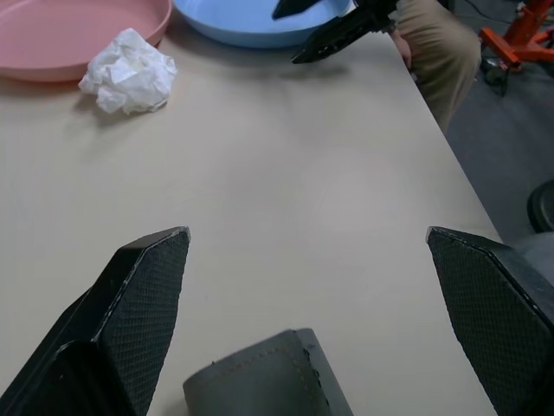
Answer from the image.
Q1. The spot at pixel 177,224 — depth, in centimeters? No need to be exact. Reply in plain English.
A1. The distance between the lens and the spot at pixel 177,224 is 21 cm.

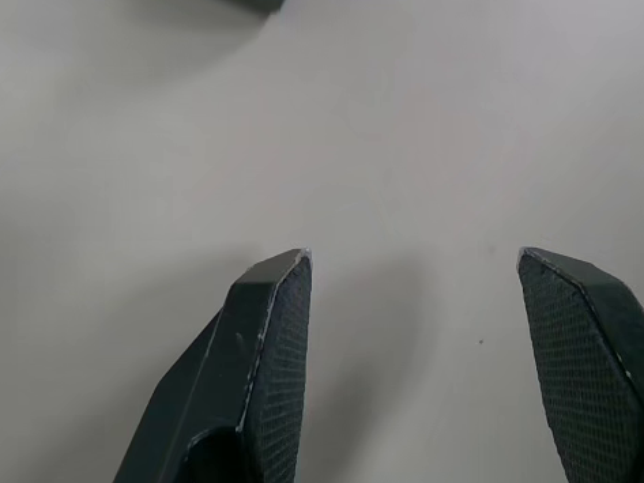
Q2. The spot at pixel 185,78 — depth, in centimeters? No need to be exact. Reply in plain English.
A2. The distance between the lens and the spot at pixel 185,78 is 13 cm.

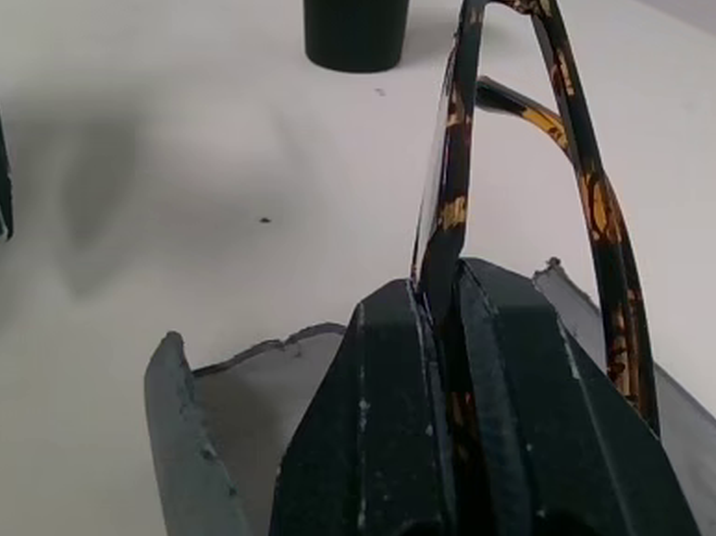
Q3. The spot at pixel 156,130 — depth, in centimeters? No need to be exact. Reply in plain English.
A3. The distance between the lens and the spot at pixel 156,130 is 33 cm.

